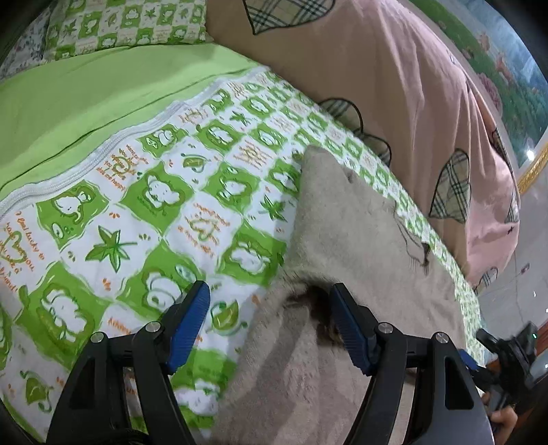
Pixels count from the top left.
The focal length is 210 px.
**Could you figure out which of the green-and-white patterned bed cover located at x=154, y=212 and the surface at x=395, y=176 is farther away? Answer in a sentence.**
My answer is the surface at x=395, y=176.

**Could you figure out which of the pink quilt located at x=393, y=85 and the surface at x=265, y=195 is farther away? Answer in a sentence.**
My answer is the pink quilt located at x=393, y=85.

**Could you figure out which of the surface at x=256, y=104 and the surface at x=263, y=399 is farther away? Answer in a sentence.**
My answer is the surface at x=256, y=104.

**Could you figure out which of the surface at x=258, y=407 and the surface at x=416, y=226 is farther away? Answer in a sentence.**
My answer is the surface at x=416, y=226.

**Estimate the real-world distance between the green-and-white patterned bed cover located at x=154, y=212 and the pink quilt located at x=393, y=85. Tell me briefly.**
About 44.9cm, straight-line.

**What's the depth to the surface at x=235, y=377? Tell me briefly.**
Around 9.3cm.

